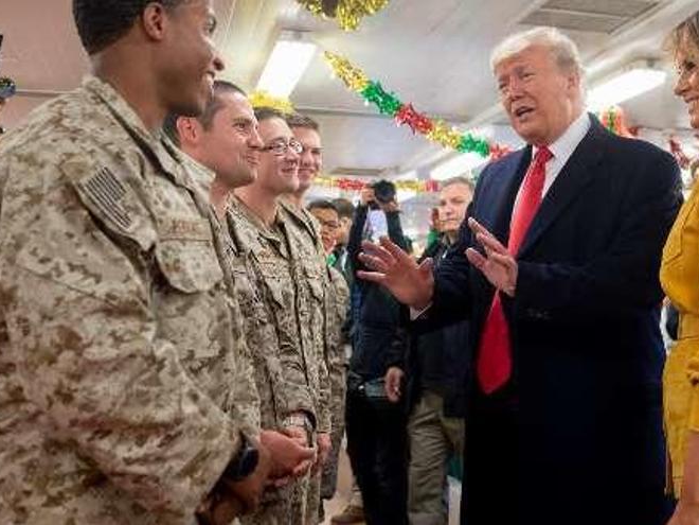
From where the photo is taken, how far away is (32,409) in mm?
1086

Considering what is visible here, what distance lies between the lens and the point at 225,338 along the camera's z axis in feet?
4.04

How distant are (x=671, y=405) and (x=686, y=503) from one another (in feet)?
0.66

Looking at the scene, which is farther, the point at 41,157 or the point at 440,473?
the point at 440,473

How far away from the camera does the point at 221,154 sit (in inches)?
92.6

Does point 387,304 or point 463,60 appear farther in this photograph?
point 463,60

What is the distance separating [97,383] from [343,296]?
2505 millimetres

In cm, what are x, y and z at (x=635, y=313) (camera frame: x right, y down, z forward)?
(67, 12, 177)

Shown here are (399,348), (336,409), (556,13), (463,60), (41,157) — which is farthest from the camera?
(463,60)

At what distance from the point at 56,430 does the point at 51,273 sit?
0.22 metres

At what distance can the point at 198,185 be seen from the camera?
4.42 feet

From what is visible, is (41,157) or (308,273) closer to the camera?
(41,157)

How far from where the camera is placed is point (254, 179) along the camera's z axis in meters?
2.43

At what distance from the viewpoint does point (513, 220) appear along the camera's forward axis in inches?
79.5

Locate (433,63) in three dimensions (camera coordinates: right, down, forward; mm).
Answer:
(773, -1825, 7011)

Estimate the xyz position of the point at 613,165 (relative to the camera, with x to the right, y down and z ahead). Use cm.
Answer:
(65, -24, 185)

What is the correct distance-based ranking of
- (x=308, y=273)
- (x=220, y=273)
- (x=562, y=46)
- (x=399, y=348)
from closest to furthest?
(x=220, y=273) → (x=562, y=46) → (x=308, y=273) → (x=399, y=348)

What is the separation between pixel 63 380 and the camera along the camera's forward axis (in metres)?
1.01

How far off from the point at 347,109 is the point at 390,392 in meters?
5.53

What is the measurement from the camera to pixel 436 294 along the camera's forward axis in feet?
6.83

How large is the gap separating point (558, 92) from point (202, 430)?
1376 mm

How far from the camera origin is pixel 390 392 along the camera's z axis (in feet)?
12.3

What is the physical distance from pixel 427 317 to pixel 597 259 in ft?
1.69
